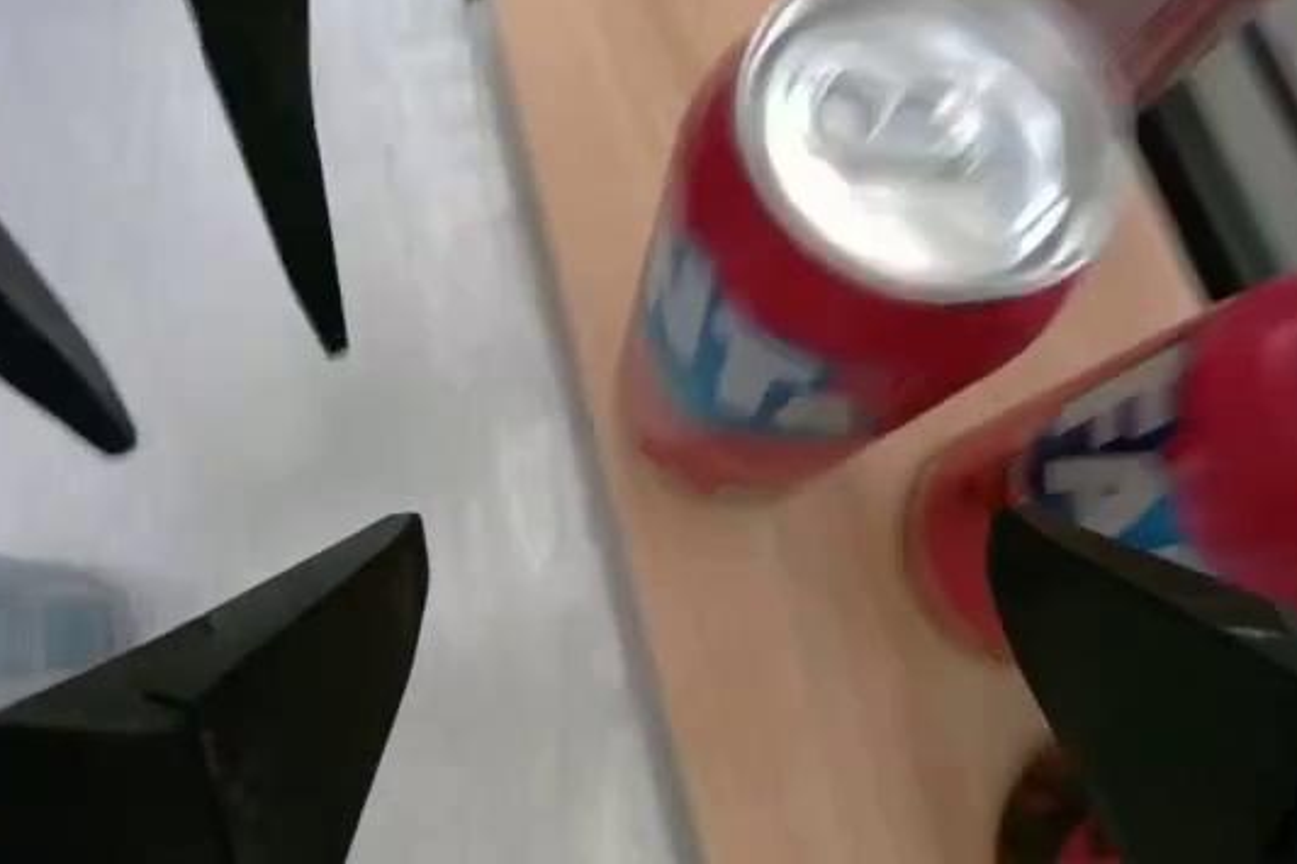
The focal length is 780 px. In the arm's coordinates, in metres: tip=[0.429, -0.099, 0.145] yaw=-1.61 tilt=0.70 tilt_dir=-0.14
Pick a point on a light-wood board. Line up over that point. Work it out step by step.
Light-wood board: pixel (706, 599)
Where the gripper would land: (636, 623)
Gap right in the picture ≈ 0.019 m
Gap up in the picture ≈ 0.007 m
Picture right, in the arm's axes = (cos(yaw), sin(yaw)) = (cos(-1.61), sin(-1.61)) = (-0.039, -0.999)
Picture up, in the arm's axes = (-sin(yaw), cos(yaw)) = (0.999, -0.039)
Move = gap right × picture right + gap up × picture up = 0.019 × (-0.039, -0.999) + 0.007 × (0.999, -0.039) = (0.006, -0.019) m
Target = tip + move = (0.429, -0.099) + (0.006, -0.019) = (0.435, -0.118) m
Distance to move = √(0.006² + (-0.019)²) = 0.01992 m
Already lined up (within 0.02 m)? 0.01992 < 0.02, so yes
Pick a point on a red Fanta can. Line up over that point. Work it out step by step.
Red Fanta can: pixel (877, 232)
Where the gripper would land: (636, 623)
Gap right in the picture ≈ 0.022 m
Gap up in the picture ≈ 0.044 m
Picture right, in the arm's axes = (cos(yaw), sin(yaw)) = (cos(-1.61), sin(-1.61)) = (-0.039, -0.999)
Picture up, in the arm's axes = (-sin(yaw), cos(yaw)) = (0.999, -0.039)
Move = gap right × picture right + gap up × picture up = 0.022 × (-0.039, -0.999) + 0.044 × (0.999, -0.039) = (0.043, -0.024) m
Target = tip + move = (0.429, -0.099) + (0.043, -0.024) = (0.472, -0.123) m
Distance to move = √(0.043² + (-0.024)²) = 0.049 m
Already lined up (within 0.02 m)? 0.049 ≥ 0.02, so no
